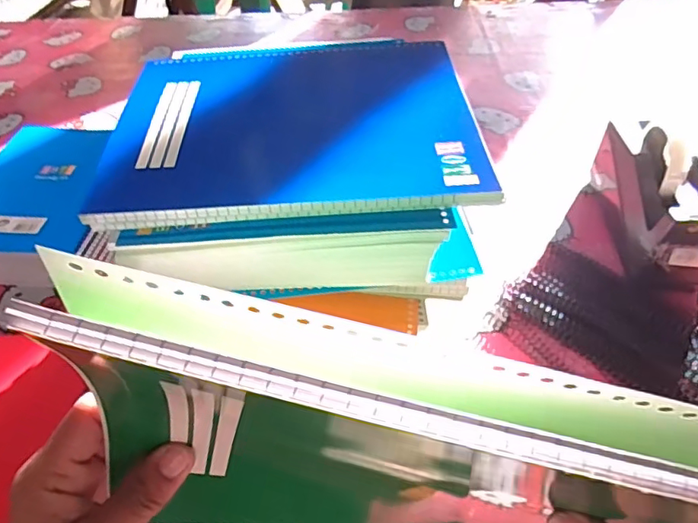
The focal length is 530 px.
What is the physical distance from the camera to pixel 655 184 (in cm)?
58.2

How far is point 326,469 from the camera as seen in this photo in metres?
0.429

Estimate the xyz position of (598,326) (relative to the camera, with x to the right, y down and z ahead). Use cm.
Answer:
(23.5, 6.2, 52.3)

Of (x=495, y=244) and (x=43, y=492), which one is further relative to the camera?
(x=495, y=244)

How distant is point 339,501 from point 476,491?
108 mm

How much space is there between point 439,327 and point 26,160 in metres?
0.551

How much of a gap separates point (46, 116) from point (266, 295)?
807 millimetres

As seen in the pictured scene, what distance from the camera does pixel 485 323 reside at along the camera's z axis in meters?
0.545

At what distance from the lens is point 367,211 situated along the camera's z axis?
313 mm

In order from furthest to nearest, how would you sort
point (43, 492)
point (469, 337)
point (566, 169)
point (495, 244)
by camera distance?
1. point (566, 169)
2. point (495, 244)
3. point (469, 337)
4. point (43, 492)

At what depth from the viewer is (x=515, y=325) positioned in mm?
540

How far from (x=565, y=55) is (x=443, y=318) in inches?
27.10

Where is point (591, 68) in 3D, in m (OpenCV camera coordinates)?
(0.416, -0.335, 0.953)

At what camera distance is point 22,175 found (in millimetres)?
630

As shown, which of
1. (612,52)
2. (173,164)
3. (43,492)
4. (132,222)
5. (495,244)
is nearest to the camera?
(43,492)

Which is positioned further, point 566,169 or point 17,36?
point 17,36

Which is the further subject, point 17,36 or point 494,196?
point 17,36

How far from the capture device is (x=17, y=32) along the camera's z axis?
1121 millimetres

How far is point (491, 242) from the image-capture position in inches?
24.68

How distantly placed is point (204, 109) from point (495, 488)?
14.24 inches

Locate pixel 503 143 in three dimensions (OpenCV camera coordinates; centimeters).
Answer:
(22.2, -17.2, 78.8)

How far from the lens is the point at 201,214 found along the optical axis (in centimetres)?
30.7

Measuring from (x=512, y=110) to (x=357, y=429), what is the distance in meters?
0.680
